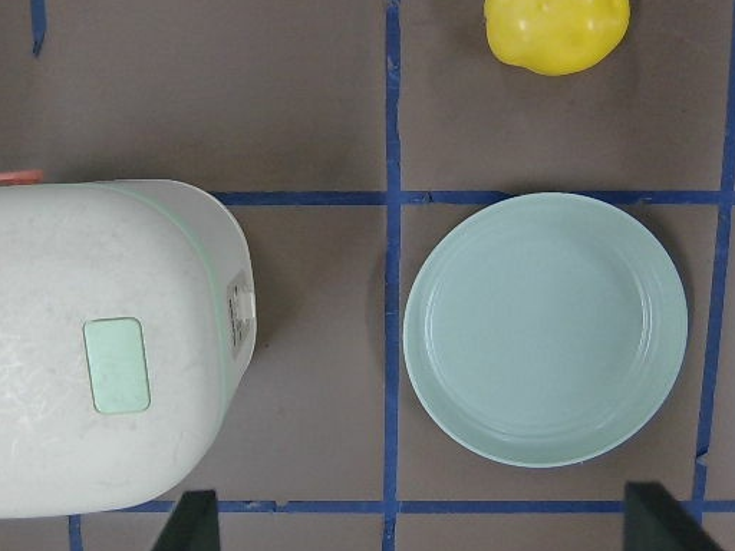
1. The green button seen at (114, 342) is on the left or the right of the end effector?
left
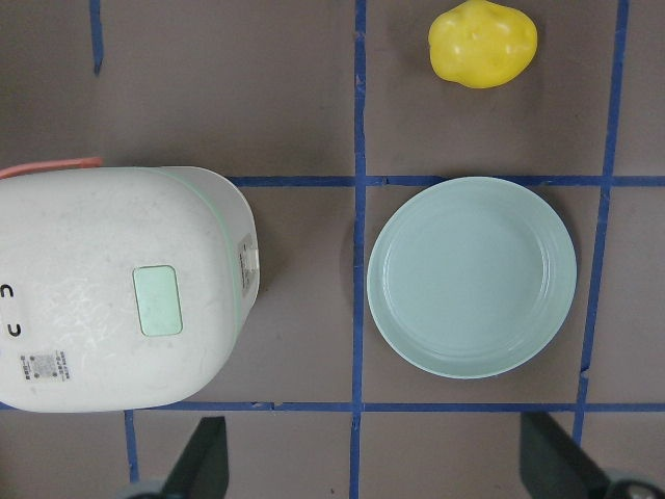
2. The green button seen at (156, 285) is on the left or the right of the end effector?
left
